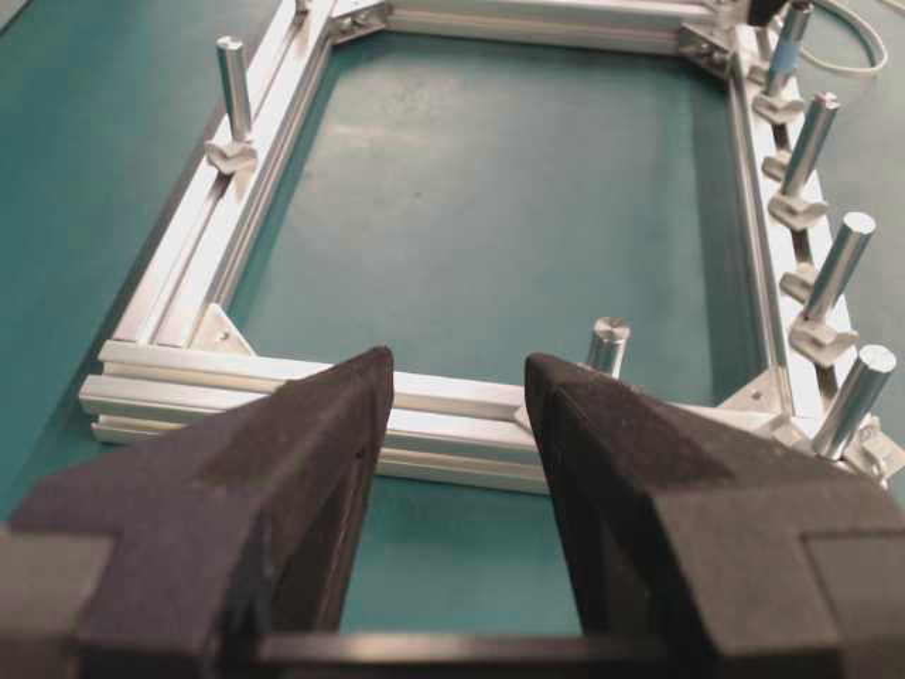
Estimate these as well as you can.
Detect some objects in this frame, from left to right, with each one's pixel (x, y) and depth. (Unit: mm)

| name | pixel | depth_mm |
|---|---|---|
| aluminum profile frame | [173, 358] | 356 |
| silver metal rod | [231, 51] | 414 |
| silver metal rod | [610, 335] | 310 |
| silver metal rod | [785, 57] | 465 |
| silver metal rod | [822, 111] | 390 |
| silver metal rod | [849, 245] | 340 |
| silver metal rod | [873, 367] | 287 |

